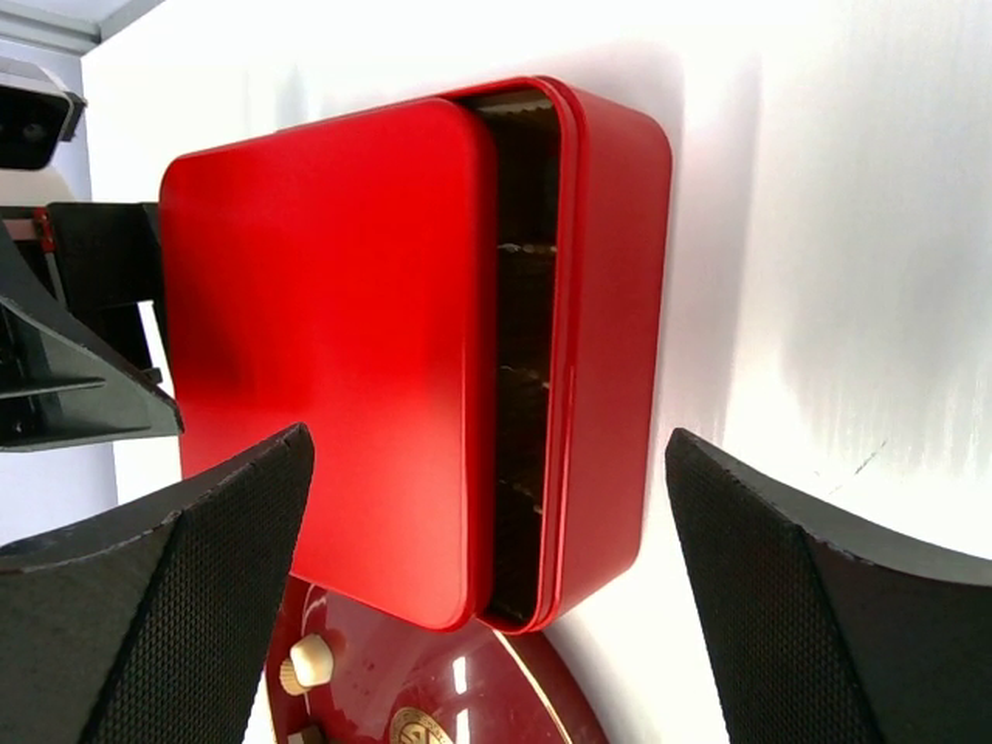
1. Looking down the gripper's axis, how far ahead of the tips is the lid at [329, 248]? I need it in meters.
Approx. 0.090 m.
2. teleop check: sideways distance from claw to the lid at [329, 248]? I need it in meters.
Estimate: 0.058 m left.
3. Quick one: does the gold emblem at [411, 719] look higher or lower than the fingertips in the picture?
In the picture, the gold emblem at [411, 719] appears lower than the fingertips.
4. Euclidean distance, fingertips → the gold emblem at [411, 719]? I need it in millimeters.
The fingertips are 275 mm from the gold emblem at [411, 719].
